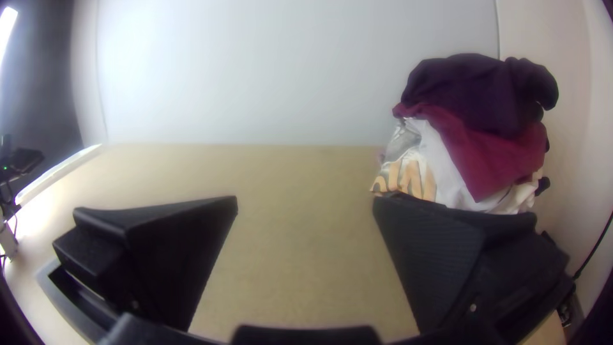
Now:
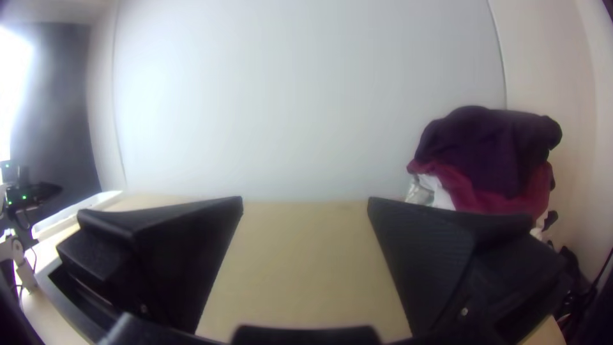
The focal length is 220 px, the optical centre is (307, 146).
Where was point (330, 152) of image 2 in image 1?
[313, 95]
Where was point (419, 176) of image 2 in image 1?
[405, 120]
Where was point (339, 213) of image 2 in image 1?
[319, 156]
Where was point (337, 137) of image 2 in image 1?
[321, 80]
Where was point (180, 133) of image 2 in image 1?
[161, 80]
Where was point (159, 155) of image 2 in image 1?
[141, 104]
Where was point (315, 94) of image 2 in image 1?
[300, 36]
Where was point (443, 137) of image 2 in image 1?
[432, 76]
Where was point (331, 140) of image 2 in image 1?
[315, 83]
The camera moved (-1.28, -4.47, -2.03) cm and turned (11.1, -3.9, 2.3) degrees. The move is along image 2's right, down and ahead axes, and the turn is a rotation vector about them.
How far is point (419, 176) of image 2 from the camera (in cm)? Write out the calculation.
Same point in image 1: (405, 120)
Lens distortion: too large to triangulate
Estimated depth ~ 39.0 cm
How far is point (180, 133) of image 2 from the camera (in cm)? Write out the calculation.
Same point in image 1: (161, 80)
Lens distortion: too large to triangulate
Estimated depth ~ 80.5 cm
